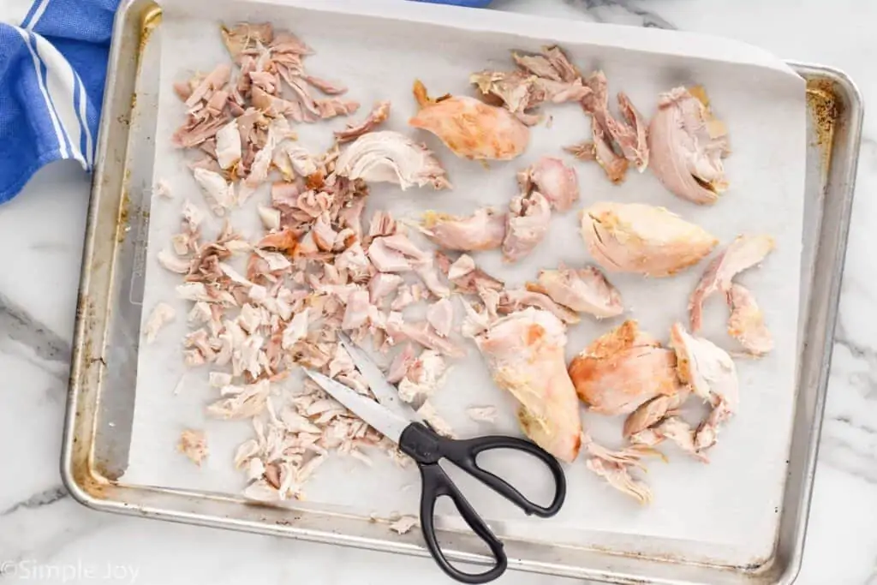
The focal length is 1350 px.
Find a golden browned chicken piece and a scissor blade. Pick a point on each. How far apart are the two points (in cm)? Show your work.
Golden browned chicken piece: at (535, 378), depth ≈ 84.4 cm
Scissor blade: at (363, 407), depth ≈ 85.0 cm
Difference across the image ≈ 10.9 cm
Depth difference = 85.0 − 84.4 = 0.6 cm
Distance = √(difference across the image² + depth difference²) = √(10.9² + 0.6²) = 10.9 cm
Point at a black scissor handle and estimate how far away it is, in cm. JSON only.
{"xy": [468, 462], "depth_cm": 83.0}
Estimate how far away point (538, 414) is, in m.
0.84
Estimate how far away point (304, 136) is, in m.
0.87
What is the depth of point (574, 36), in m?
0.86
